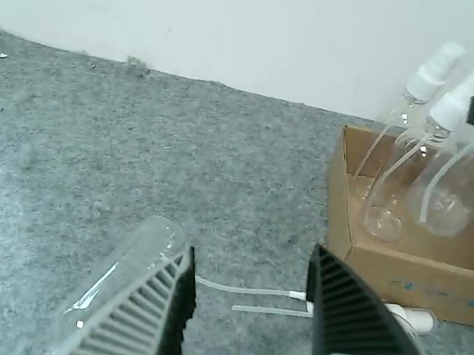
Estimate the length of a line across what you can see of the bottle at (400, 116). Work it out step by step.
Physical size ≈ 15.0 cm
Opposite edges: (353, 174), (459, 46)
Size in pixels = √((459 − 353)² + (174 − 46)²) = 166 px
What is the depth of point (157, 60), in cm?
50.3
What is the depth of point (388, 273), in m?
0.262
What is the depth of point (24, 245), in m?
0.291
